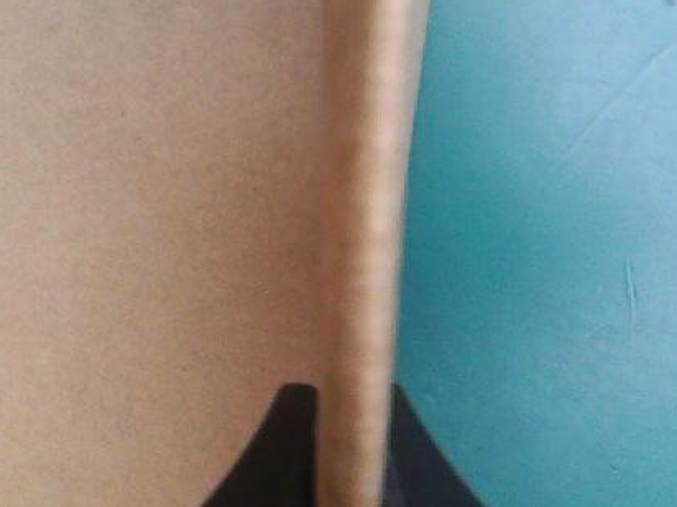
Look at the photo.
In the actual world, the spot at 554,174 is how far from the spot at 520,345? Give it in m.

Approximately 0.036 m.

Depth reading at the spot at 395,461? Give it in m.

It's about 0.095 m away.

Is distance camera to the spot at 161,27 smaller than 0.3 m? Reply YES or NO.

YES.

